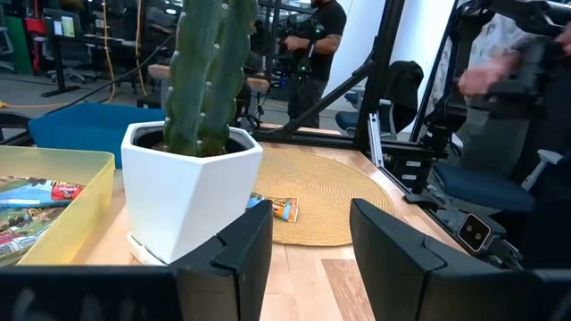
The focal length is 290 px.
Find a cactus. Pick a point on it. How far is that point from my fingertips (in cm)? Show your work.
Where the fingertips would meet: pixel (314, 213), depth ≈ 11.0 cm
Cactus: pixel (212, 36), depth ≈ 24.8 cm
Forward = object depth - fingertip depth = 24.8 - 11.0 = 13.8 cm
Right of the fingertips ≈ -7.5 cm
Down from the fingertips ≈ -12.9 cm
Straight-line distance = √(forward² + right² + down²) = √(13.8² + (-7.5)² + (-12.9)²) = 20.3 cm
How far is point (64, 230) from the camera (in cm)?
28.0
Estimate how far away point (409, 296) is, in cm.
6.5
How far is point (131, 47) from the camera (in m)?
3.546
